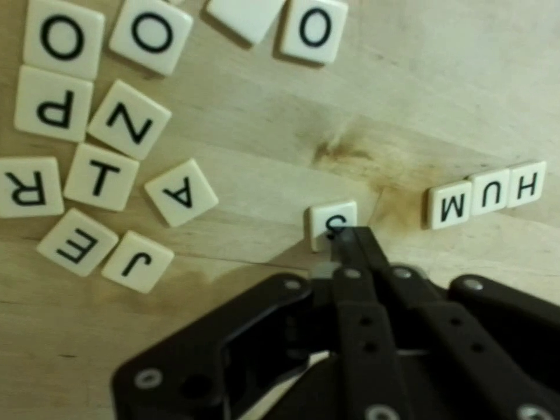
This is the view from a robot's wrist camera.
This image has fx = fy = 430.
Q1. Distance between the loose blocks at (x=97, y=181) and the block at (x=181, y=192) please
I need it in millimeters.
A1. Roughly 26 millimeters.

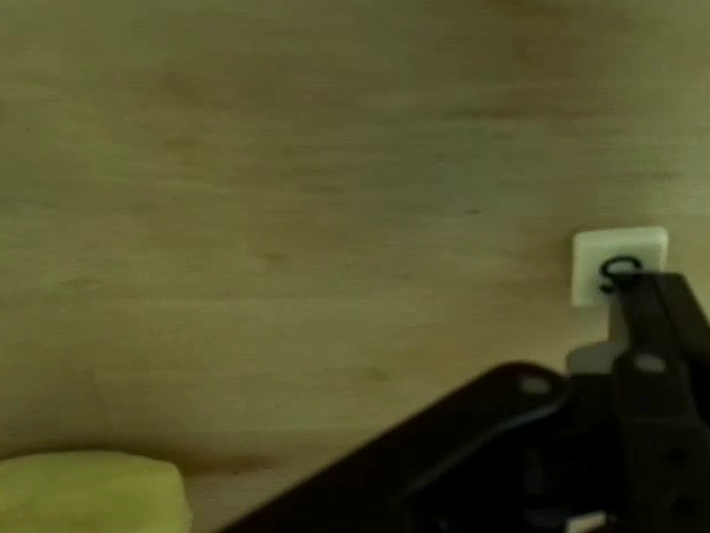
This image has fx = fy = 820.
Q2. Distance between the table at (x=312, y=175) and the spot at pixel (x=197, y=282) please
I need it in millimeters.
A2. Roughly 37 millimeters.

